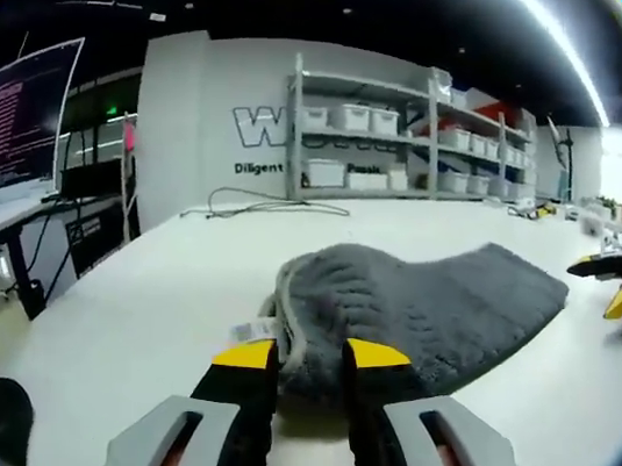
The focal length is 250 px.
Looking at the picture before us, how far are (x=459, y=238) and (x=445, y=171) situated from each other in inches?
125.26

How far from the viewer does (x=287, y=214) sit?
75.6 cm

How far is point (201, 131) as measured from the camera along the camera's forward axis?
2.407 m

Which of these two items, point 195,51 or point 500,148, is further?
point 500,148

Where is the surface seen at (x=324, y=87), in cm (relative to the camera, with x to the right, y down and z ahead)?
(14.9, -153.6, 228.1)

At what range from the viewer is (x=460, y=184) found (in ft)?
9.020

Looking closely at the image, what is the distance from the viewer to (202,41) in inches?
83.86

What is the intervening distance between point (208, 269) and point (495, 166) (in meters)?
4.262

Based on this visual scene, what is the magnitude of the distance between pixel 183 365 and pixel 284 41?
3.339 metres

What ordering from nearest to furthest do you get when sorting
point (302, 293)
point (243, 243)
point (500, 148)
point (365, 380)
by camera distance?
1. point (365, 380)
2. point (302, 293)
3. point (243, 243)
4. point (500, 148)

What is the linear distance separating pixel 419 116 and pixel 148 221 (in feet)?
12.026

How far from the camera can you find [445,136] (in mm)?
2639

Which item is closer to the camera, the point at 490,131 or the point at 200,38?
the point at 200,38

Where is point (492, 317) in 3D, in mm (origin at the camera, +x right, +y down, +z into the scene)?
(162, 76, 167)

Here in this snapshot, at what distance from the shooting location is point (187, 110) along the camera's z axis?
7.607 feet

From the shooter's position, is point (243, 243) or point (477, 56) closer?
point (243, 243)

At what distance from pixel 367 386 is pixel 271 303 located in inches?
7.44

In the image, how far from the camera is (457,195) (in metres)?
2.705

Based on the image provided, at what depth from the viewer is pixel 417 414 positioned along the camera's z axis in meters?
0.050

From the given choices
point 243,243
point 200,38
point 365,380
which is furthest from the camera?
point 200,38

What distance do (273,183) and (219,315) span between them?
2.578 m

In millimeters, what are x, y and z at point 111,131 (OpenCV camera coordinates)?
(-2764, -1405, 2348)

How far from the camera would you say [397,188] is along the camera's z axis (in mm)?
2664
